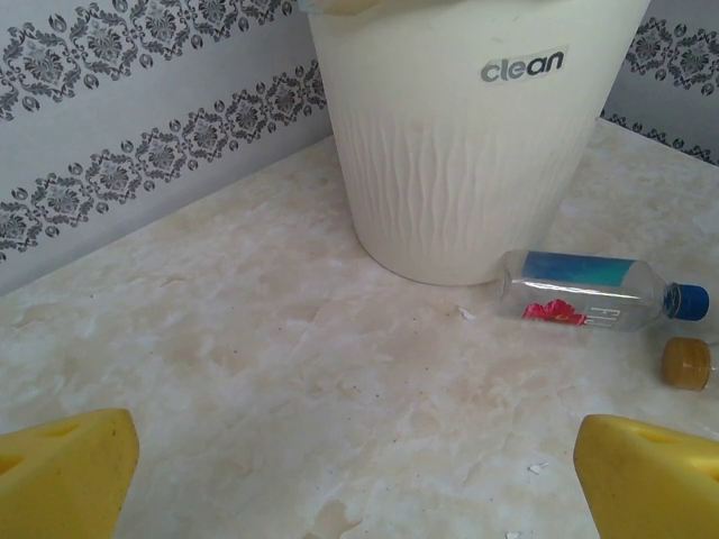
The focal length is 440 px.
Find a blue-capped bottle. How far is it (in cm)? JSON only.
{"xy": [618, 294], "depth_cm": 36.6}
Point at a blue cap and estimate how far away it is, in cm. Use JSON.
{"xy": [692, 305], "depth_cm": 36.3}
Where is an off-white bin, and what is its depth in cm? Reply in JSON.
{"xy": [465, 103], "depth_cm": 27.7}
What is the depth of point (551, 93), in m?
0.28
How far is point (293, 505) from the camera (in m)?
0.33
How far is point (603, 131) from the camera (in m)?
0.59
